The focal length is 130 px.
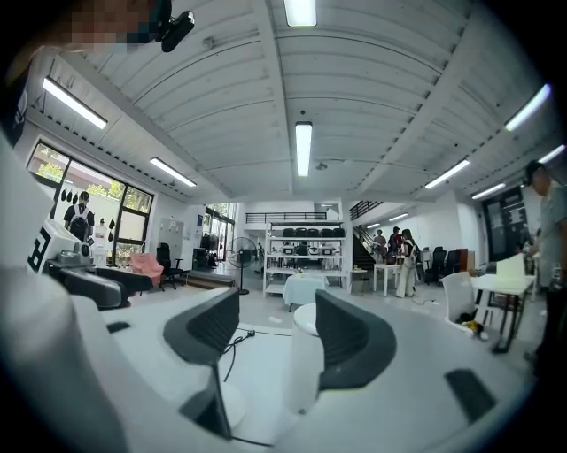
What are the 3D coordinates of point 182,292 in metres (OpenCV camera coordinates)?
(-2.216, 1.568, 2.572)

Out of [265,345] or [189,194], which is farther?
[189,194]

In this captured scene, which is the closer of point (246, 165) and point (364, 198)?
point (246, 165)

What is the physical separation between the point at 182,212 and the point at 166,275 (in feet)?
7.109

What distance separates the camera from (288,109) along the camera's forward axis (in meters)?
1.384

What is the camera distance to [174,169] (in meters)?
2.045

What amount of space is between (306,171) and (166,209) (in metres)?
4.081

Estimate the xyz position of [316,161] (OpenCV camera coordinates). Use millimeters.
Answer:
(779, -1279, 2446)

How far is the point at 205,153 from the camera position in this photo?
2168mm

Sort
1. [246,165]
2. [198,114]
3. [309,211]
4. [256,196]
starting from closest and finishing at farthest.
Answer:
1. [198,114]
2. [246,165]
3. [256,196]
4. [309,211]

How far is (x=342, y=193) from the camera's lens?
11.442ft

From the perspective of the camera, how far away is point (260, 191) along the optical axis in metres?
3.890

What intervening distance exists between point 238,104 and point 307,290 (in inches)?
113.51

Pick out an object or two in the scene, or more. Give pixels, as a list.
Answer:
- kettle (306, 363)

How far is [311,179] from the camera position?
3113 millimetres

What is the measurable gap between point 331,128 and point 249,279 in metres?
4.609

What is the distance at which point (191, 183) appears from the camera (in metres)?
2.638

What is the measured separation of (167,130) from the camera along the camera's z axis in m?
1.481
